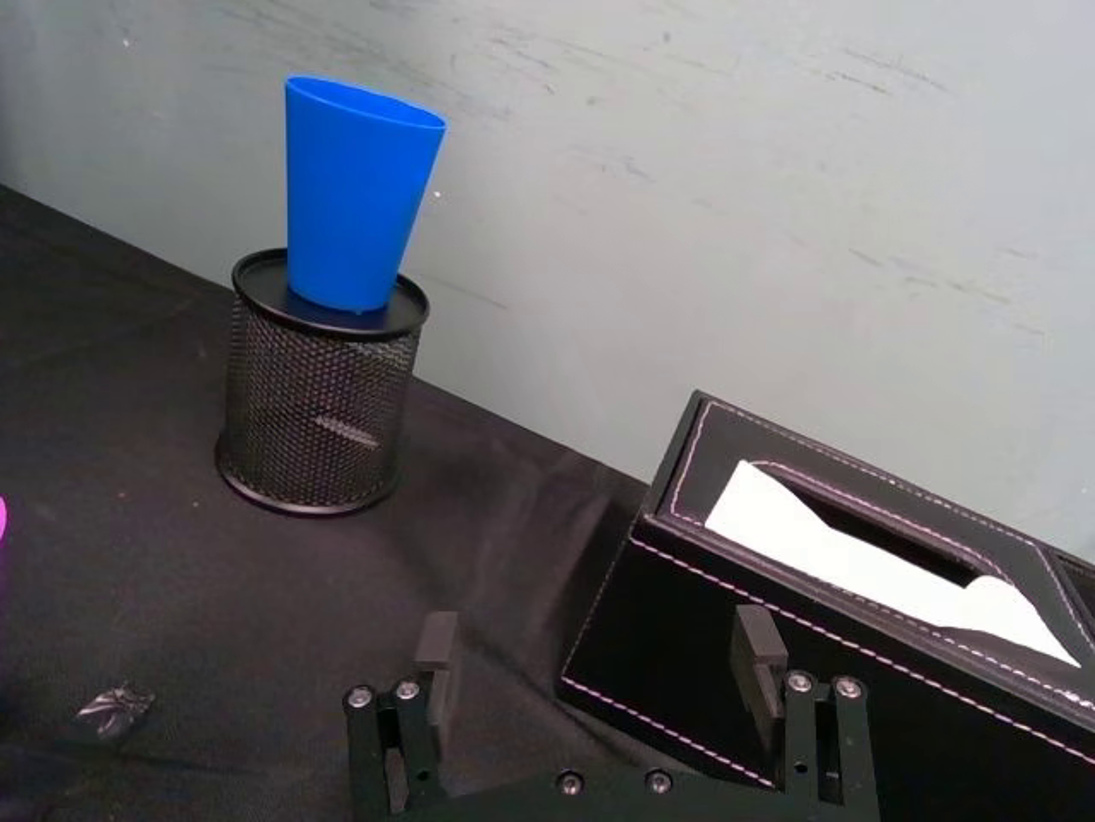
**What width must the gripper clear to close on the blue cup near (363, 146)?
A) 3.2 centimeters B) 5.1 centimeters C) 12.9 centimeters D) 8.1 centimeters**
B

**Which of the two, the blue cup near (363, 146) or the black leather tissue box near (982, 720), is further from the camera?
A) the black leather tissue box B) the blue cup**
B

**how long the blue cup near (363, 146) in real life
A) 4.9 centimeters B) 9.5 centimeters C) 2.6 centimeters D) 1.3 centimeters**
B

